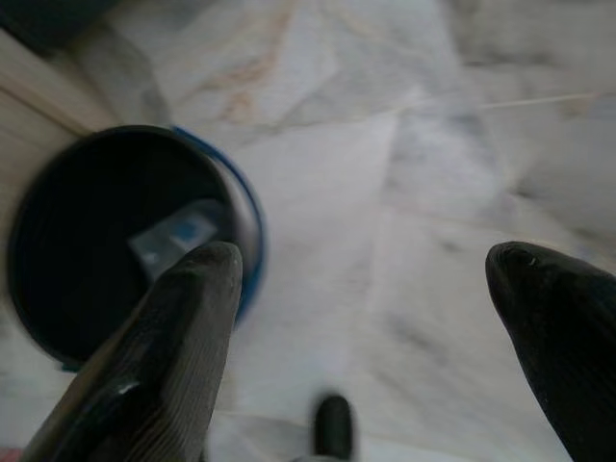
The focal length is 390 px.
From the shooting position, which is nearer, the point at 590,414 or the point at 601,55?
the point at 590,414

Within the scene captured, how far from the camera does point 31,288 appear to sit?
18.54 inches

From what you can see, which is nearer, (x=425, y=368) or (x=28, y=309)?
(x=28, y=309)

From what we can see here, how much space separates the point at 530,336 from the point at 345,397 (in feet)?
2.071

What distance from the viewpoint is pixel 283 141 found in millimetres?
748

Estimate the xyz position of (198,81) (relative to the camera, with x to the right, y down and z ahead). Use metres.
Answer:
(-0.227, -0.310, 0.821)

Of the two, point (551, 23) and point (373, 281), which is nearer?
point (373, 281)

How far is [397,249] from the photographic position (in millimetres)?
688

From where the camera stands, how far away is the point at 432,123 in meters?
0.730

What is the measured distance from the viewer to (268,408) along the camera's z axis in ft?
2.173

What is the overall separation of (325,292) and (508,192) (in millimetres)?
382

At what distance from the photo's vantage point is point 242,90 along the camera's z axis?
2.616 ft

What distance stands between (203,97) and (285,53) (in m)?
0.193

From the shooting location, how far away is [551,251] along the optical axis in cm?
7.9

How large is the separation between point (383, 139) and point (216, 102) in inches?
13.93

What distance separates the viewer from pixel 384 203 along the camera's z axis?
703mm

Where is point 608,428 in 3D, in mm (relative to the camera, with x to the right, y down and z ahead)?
(49, 32, 62)
